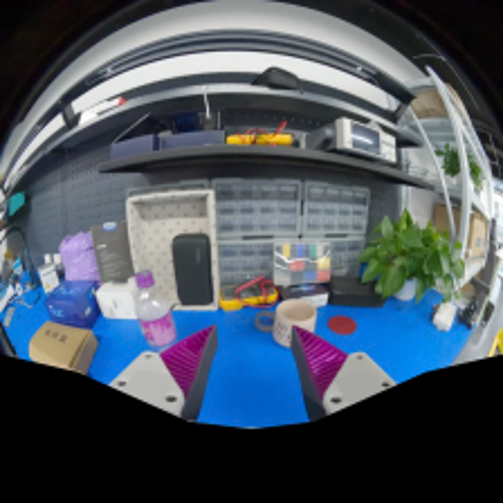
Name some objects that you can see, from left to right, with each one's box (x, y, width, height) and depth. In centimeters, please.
white box: [97, 276, 40, 43]; 46.4 cm
blue box: [110, 135, 49, 24]; 41.3 cm
beige pegboard bin: [126, 189, 94, 121]; 54.1 cm
plastic bottle: [135, 269, 42, 81]; 25.7 cm
blue box: [159, 130, 66, 20]; 47.3 cm
black rectangular case: [173, 234, 40, 71]; 51.6 cm
yellow multimeter: [220, 285, 58, 27]; 57.7 cm
beige mug: [256, 299, 61, 49]; 47.7 cm
red round coaster: [328, 317, 29, 18]; 47.9 cm
black rectangular case: [328, 276, 58, 32]; 54.3 cm

